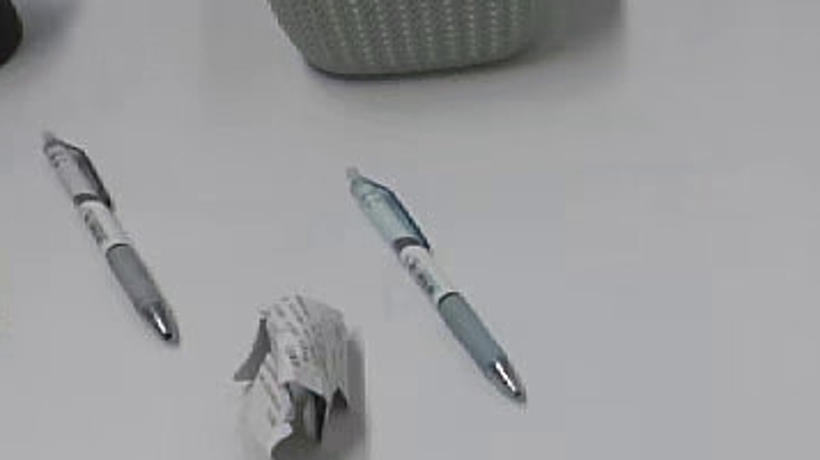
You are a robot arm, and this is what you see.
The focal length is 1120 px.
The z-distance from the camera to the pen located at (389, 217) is 473 mm.
